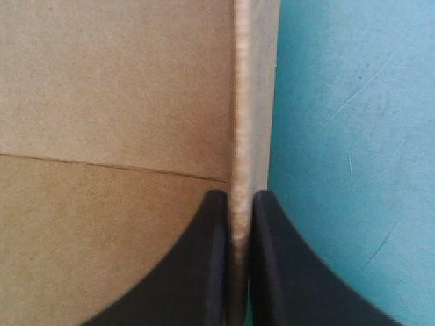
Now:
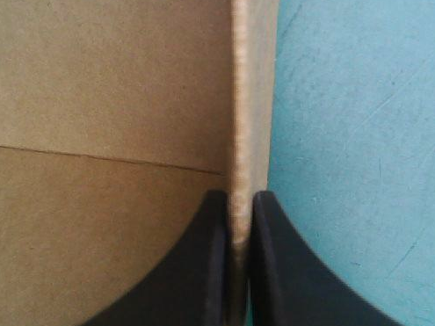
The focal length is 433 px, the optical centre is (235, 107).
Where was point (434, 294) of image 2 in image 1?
[408, 291]
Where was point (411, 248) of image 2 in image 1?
[383, 243]
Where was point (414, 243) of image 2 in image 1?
[386, 238]
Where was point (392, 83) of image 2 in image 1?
[359, 77]
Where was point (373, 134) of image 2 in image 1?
[341, 128]
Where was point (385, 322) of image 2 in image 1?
on the gripper
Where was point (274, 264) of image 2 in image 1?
on the gripper
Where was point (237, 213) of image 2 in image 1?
moved
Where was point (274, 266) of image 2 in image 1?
on the gripper
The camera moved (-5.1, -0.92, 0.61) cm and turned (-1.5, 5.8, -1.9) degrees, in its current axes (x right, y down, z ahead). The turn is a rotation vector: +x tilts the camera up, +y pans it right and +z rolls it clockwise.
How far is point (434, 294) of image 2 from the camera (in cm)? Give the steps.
In image 1: (408, 291)
Lens distortion: small
Without the rotation = (408, 291) rotated by (1.5, -5.8, 1.9) degrees = (352, 277)
Disparity in x = 352 - 434 = -82 px
Pixels from centre = 352 - 235 = 117 px
Depth = (focal length · move right - pixels from centre · move ahead) / disparity = (433 · (-5.1) - 117 · 0.61) / (-82) = (-2208.3 - 71.37) / (-82) = -2279.67 / (-82) = 27.8 cm
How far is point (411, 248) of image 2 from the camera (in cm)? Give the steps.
In image 1: (383, 243)
Lens distortion: small
Without the rotation = (383, 243) rotated by (1.5, -5.8, 1.9) degrees = (330, 231)
Disparity in x = 330 - 411 = -81 px
Pixels from centre = 330 - 235 = 95 px
Depth = (focal length · move right - pixels from centre · move ahead) / disparity = (433 · (-5.1) - 95 · 0.61) / (-81) = (-2208.3 - 57.95) / (-81) = -2266.25 / (-81) = 28.0 cm
